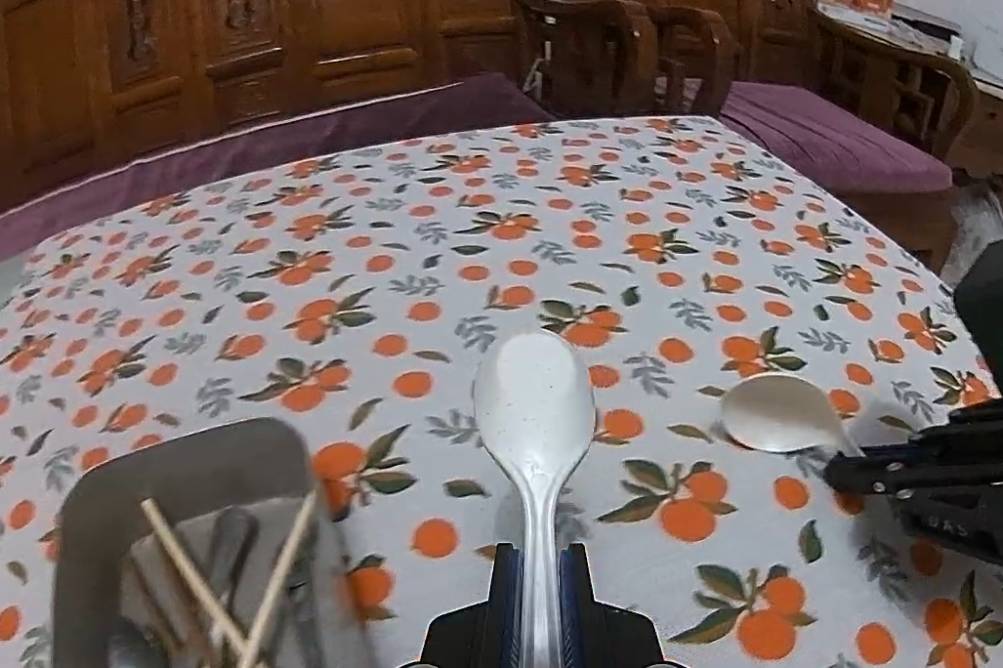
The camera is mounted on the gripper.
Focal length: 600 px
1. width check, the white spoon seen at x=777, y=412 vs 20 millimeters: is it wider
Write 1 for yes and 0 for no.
1
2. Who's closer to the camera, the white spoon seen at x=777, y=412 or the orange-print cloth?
The white spoon is nearer.
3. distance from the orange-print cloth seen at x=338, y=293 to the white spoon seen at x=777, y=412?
295 millimeters
